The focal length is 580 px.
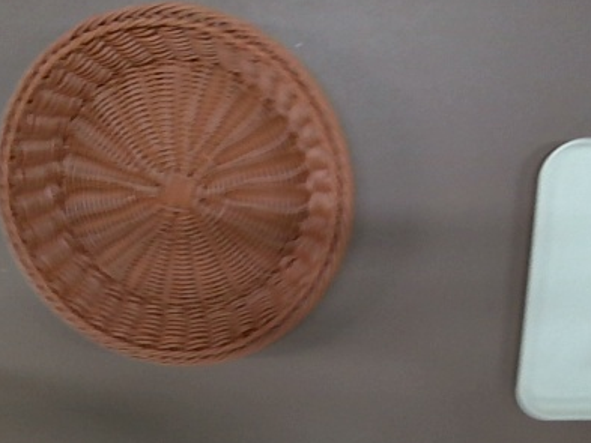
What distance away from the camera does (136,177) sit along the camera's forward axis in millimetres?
515

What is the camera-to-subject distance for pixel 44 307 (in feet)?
1.821

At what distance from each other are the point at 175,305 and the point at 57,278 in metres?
0.105

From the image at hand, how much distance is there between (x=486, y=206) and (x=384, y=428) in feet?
0.784

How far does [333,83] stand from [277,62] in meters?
0.075

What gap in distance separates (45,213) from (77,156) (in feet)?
0.187

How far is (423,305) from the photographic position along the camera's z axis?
21.36 inches

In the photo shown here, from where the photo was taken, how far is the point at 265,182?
1.675 ft

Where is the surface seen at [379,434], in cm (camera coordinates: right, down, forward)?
(8.5, 21.5, 56.9)

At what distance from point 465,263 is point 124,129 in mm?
325

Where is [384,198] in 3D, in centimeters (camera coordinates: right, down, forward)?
(7.9, -1.9, 52.5)

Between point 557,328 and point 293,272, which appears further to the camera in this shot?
point 557,328

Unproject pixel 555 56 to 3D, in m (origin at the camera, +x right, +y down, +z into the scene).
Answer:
(0.216, -0.136, 0.499)

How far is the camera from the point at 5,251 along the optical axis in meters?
0.546

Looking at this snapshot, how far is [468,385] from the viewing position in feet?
1.824

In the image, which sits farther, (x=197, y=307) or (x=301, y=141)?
(x=197, y=307)

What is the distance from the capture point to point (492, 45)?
0.499 m

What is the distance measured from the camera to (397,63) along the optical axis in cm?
50.4

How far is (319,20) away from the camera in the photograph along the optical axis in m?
0.500

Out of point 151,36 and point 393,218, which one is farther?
point 393,218

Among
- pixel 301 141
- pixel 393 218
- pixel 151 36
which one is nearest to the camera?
pixel 151 36

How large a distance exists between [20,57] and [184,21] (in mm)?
169

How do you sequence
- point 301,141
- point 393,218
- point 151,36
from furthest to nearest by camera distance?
point 393,218 → point 301,141 → point 151,36
